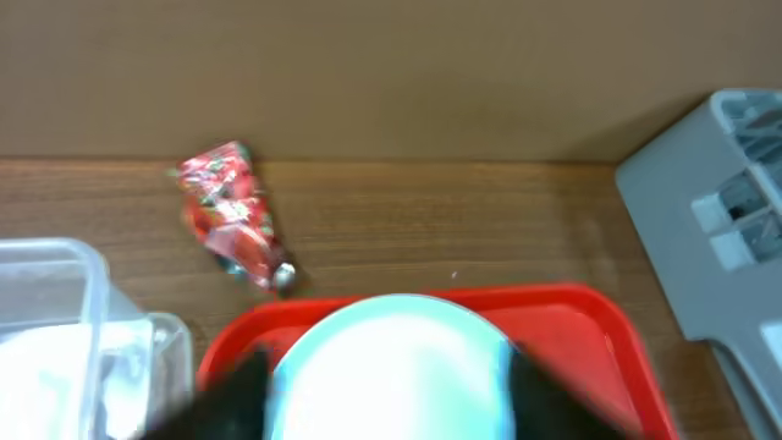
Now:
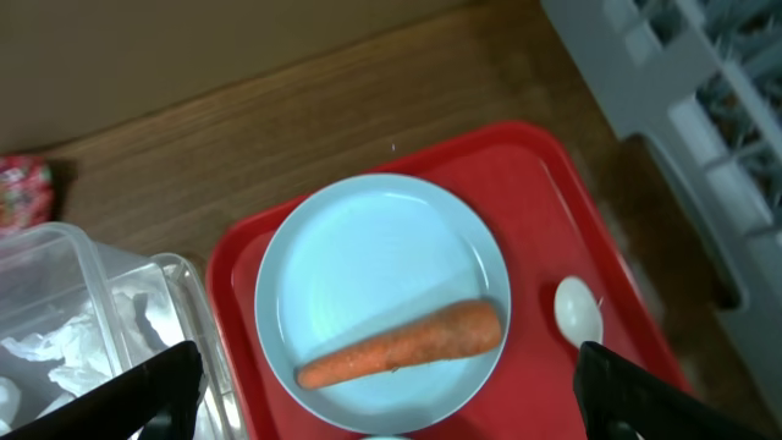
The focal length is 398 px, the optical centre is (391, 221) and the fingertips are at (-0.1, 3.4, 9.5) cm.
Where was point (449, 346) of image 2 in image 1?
out of view
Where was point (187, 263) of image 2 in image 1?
[185, 334]
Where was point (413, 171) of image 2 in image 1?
[473, 307]
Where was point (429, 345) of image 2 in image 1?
out of view
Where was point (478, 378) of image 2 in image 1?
out of view
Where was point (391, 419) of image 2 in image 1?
out of view
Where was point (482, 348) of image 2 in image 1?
out of view
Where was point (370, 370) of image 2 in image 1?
out of view
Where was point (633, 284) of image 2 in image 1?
out of view
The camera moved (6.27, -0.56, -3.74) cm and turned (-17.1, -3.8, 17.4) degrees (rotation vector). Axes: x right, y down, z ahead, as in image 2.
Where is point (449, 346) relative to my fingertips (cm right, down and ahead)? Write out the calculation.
Same point in image 1: out of view, so can't triangulate
Depth ≈ 26.4 cm
Right of the camera = (x - centre x) × depth / focal length = (449 - 391) × 26.4 / 398 = 3.8 cm
Down from the camera = (y - centre y) × depth / focal length = (346 - 221) × 26.4 / 398 = 8.3 cm
From the fingertips = (right, down, depth) - fingertips = (3.8, 8.3, 26.4) - (-0.1, 3.4, 9.5) = (3.9, 4.9, 16.9) cm
Between the fingers? no
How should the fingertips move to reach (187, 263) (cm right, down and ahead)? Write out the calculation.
Same point in image 1: (185, 334)
Lens distortion: small
Corrected for the turn = (185, 334) rotated by (17.1, 3.8, -17.4) degrees = (250, 260)
Shift in x = 250 - 187 = 63 px
Pixels from centre = 250 - 391 = -141 px
Depth = (focal length × move right - pixels from centre × move ahead) / shift = (398 × 6.27 - (-141) × (-3.74)) / 63 = (2495.46 - 527.34) / 63 = 1968.12 / 63 = 31.2 cm
Right of the camera ≈ -16.1 cm
Down from the camera ≈ 3.3 cm
From the fingertips = (right, down, depth) - fingertips = (-16.1, 3.3, 31.2) - (-0.1, 3.4, 9.5) = (-16.0, -0.1, 21.7) cm
Between the fingers? no
